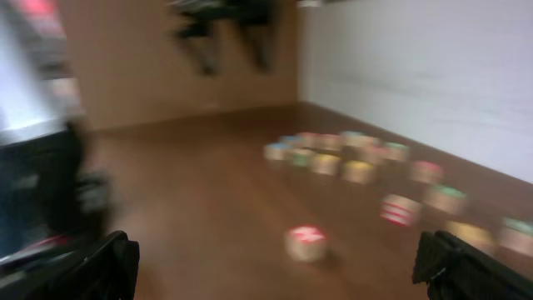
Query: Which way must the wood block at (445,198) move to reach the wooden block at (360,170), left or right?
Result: left
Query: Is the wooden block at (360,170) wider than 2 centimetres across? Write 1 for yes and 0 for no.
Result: 1
